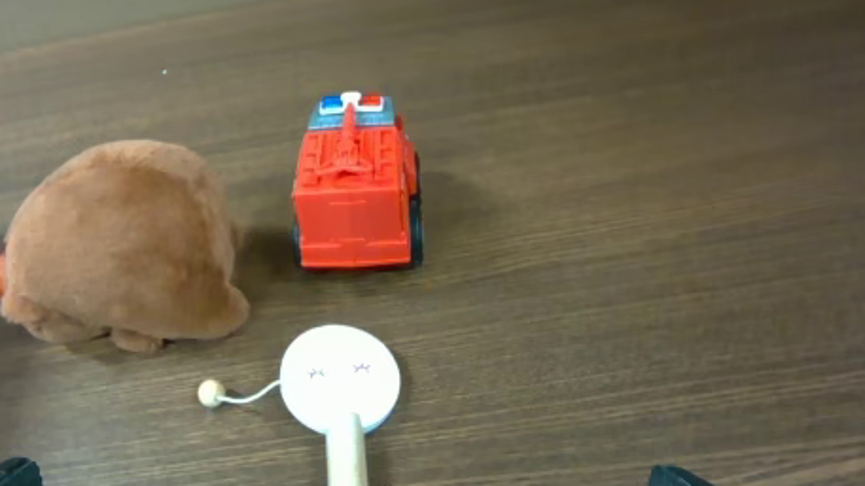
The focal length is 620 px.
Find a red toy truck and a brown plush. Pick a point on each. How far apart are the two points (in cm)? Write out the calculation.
Red toy truck: pixel (358, 225), depth: about 27.2 cm
Brown plush: pixel (123, 233), depth: about 25.4 cm
Offset in the image plane: about 9.8 cm
Depth offset = 27.2 - 25.4 = 1.8 cm
Distance = sqrt(offset in the image plane^2 + depth offset^2) = sqrt(9.8^2 + 1.8^2) = 10.0 cm
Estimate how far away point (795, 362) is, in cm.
25.3
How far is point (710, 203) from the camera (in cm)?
32.2
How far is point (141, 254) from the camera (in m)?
0.257
